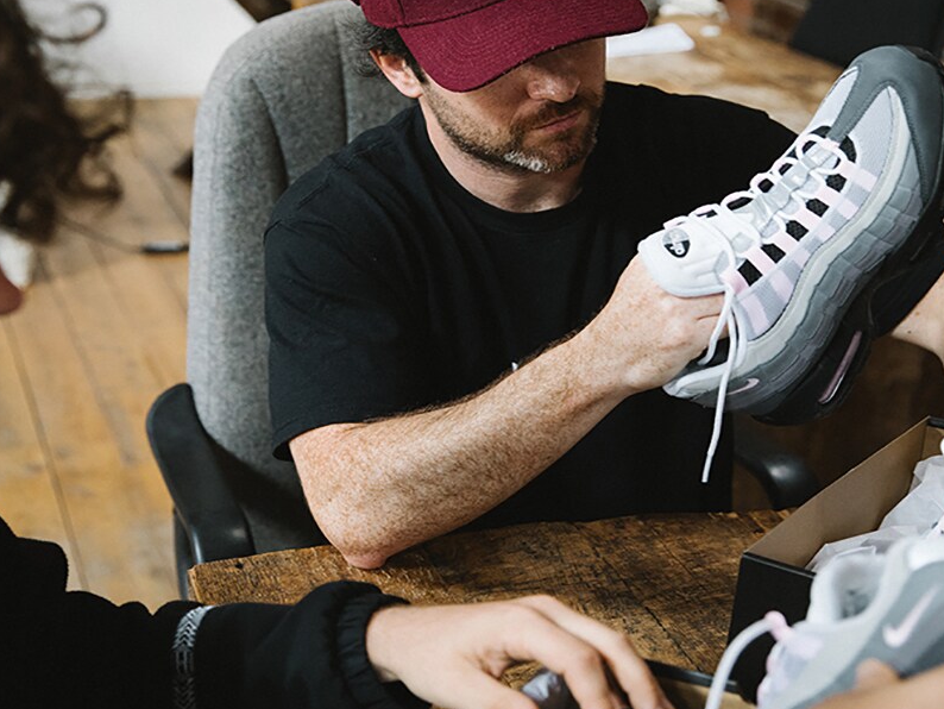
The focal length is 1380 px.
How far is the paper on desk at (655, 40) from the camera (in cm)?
258.0
